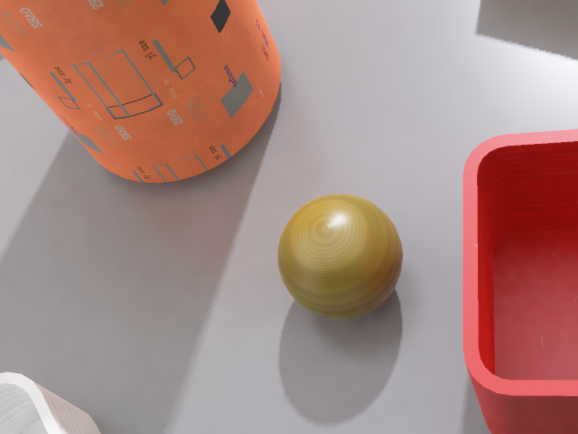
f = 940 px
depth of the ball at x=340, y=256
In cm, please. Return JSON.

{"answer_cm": 27.8}

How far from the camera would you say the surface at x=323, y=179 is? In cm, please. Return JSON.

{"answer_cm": 33.7}

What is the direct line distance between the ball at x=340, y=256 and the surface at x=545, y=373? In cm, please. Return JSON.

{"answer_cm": 7.1}

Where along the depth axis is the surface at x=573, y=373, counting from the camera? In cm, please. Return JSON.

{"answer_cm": 27.9}

